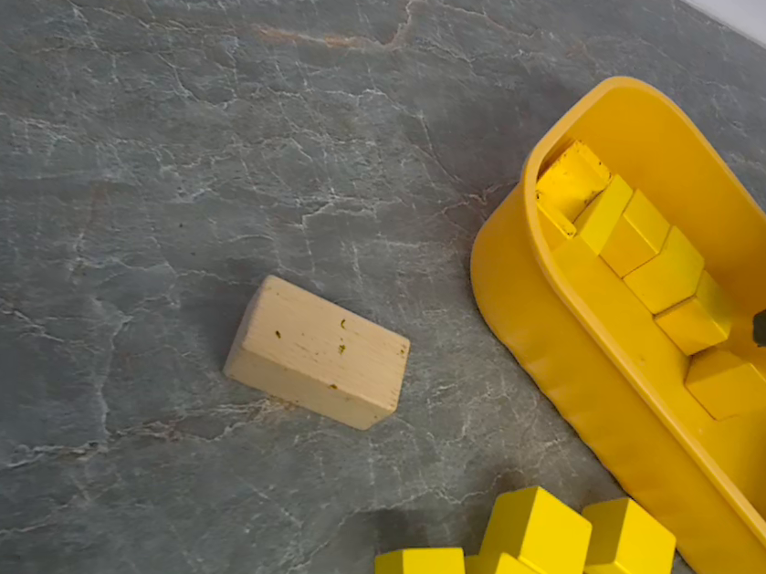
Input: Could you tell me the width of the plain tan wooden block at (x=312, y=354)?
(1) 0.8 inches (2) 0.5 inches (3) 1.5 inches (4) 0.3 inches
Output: 3
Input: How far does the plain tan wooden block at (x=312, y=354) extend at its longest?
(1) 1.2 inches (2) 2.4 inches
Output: 2
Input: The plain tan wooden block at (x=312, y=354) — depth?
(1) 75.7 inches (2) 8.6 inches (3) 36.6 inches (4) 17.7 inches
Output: 2
